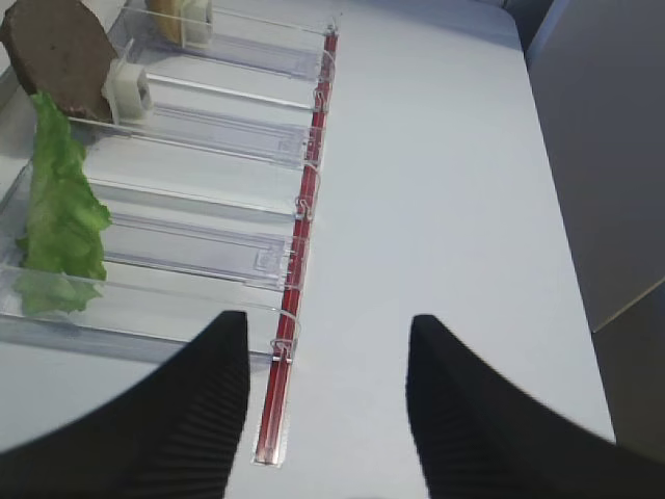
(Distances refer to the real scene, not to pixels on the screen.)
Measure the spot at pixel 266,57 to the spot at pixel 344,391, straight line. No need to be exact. 31cm.
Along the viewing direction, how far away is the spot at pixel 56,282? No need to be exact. 27cm.
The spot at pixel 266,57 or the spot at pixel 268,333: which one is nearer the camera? The spot at pixel 268,333.
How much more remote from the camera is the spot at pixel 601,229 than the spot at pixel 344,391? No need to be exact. 35cm.
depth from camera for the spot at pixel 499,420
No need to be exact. 7cm.
